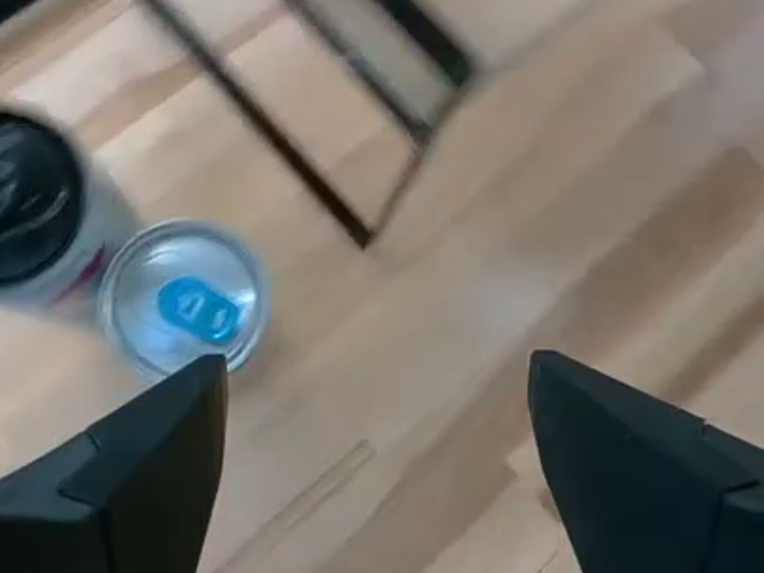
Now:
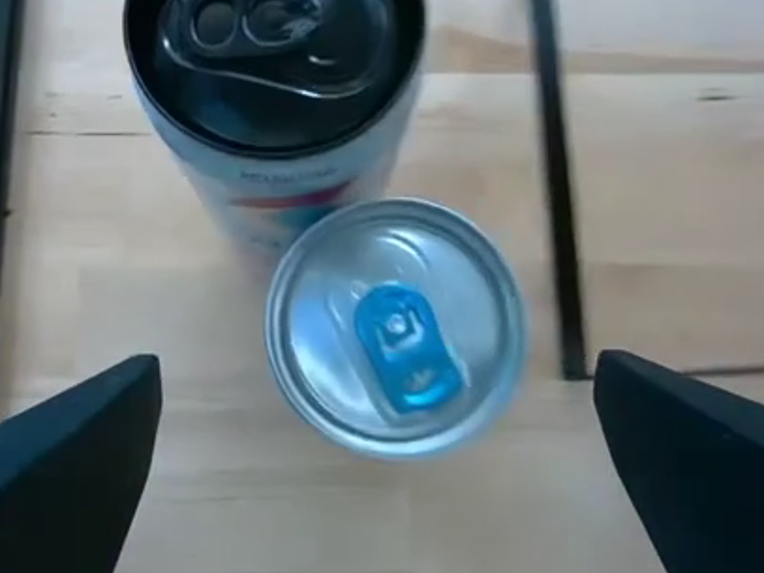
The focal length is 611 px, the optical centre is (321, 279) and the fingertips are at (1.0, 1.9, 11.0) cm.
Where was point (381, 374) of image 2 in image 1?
[196, 333]
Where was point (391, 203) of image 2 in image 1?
[133, 243]
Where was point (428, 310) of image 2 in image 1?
[197, 281]
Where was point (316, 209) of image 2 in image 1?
[97, 275]
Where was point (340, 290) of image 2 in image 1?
[143, 306]
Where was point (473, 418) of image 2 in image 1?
[260, 318]
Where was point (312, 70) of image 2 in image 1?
[31, 207]
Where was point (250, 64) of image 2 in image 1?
out of view
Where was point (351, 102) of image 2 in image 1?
[68, 208]
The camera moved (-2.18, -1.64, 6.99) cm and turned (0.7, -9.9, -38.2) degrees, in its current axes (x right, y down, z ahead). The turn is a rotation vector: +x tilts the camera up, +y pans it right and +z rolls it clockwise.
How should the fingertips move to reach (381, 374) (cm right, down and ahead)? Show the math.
Same point in image 1: (196, 333)
Lens distortion: small
Corrected for the turn = (196, 333) rotated by (-0.7, 9.9, 38.2) degrees = (287, 285)
Parallax in x = 287 - 381 = -94 px
Pixels from centre = 287 - 321 = -34 px
Depth = (focal length × move right - pixels from centre × move ahead) / parallax = (611 × (-2.18) - (-34) × 6.99) / (-94) = (-1331.98 - (-237.66)) / (-94) = -1094.32 / (-94) = 11.6 cm
Right of the camera = (x - centre x) × depth / focal length = (381 - 321) × 11.6 / 611 = 1.1 cm
Down from the camera = (y - centre y) × depth / focal length = (374 - 279) × 11.6 / 611 = 1.8 cm
Offset = (right, down, depth) - fingertips = (1.1, 1.8, 11.6) - (1.0, 1.9, 11.0) = (0.1, -0.1, 0.6) cm
Would closing now pinch that exact spot? maybe
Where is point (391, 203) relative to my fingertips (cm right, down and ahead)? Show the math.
Same point in image 1: (133, 243)
Lens distortion: small
Corrected for the turn = (133, 243) rotated by (-0.7, 9.9, 38.2) degrees = (294, 179)
Parallax in x = 294 - 391 = -97 px
Pixels from centre = 294 - 321 = -27 px
Depth = (focal length × move right - pixels from centre × move ahead) / parallax = (611 × (-2.18) - (-27) × 6.99) / (-97) = (-1331.98 - (-188.73)) / (-97) = -1143.25 / (-97) = 11.8 cm
Right of the camera = (x - centre x) × depth / focal length = (391 - 321) × 11.8 / 611 = 1.4 cm
Down from the camera = (y - centre y) × depth / focal length = (203 - 279) × 11.8 / 611 = -1.5 cm
Offset = (right, down, depth) - fingertips = (1.4, -1.5, 11.8) - (1.0, 1.9, 11.0) = (0.4, -3.4, 0.8) cm
Would closing now pinch that exact spot? no
